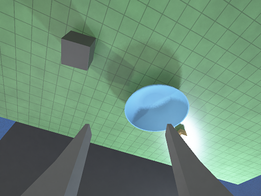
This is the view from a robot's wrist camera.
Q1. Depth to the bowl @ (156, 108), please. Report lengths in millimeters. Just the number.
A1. 439

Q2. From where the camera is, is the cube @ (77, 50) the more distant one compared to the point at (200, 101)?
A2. no

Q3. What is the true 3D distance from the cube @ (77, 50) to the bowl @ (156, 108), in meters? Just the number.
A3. 0.265

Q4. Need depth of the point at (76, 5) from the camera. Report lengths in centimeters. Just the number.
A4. 28.5

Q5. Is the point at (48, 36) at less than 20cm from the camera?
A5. no

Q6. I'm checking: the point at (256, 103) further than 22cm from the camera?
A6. yes

